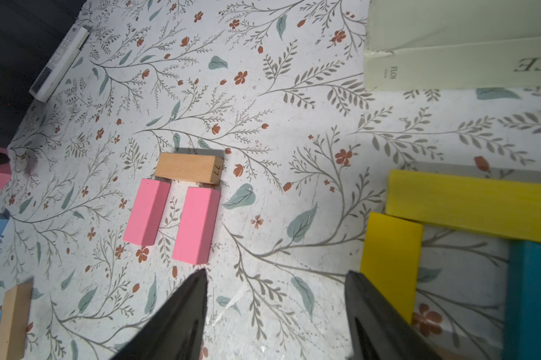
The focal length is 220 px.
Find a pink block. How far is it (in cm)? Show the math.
Position in the image: (192, 246)
Endpoints: (180, 222), (213, 228)
Size in pixels = √((213 - 180)² + (228 - 222)²) = 34 px
True size ≈ 3.1 cm
Distance from the camera = focal length · true size / size in pixels = 220 · 3.1 / 34 = 20.1 cm
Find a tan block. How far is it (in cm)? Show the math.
Position in the image: (194, 168)
Endpoints: (187, 181), (190, 154)
Size in pixels = √((190 - 187)² + (181 - 154)²) = 27 px
True size ≈ 2.5 cm
Distance from the camera = focal length · true size / size in pixels = 220 · 2.5 / 27 = 20.4 cm
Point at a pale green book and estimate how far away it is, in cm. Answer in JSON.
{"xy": [467, 25], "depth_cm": 13.2}
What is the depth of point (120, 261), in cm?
23.6
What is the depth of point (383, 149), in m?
0.167
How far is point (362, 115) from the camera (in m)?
0.182
